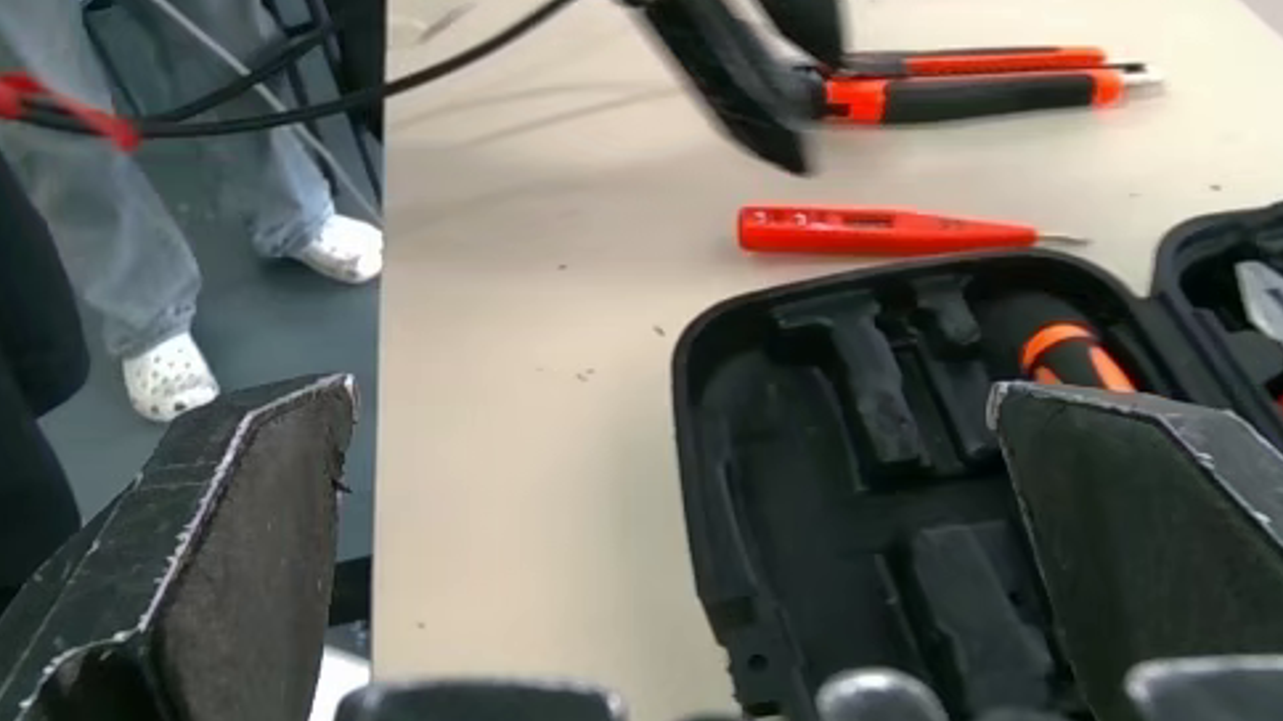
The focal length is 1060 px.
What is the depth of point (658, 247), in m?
0.385
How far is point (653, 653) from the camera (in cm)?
27.4
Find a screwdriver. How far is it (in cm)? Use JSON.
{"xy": [770, 226], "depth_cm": 36.5}
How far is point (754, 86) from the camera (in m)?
0.312
